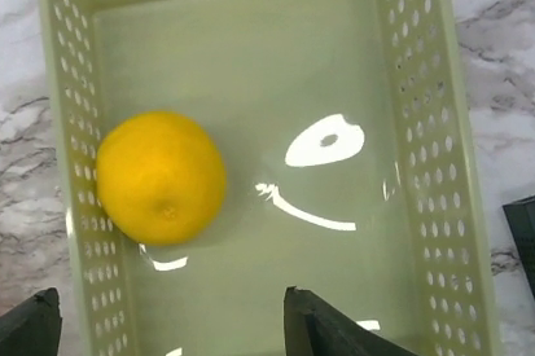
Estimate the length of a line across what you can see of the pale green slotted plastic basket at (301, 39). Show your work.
Real span ≈ 20.6 cm
Edge pixels: (67, 201), (472, 149)
Apparent span = √((472 - 67)² + (201 - 149)²) = 408 px
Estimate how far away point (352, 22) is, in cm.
33.6
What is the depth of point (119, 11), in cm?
34.7
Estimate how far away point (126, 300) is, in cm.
34.1
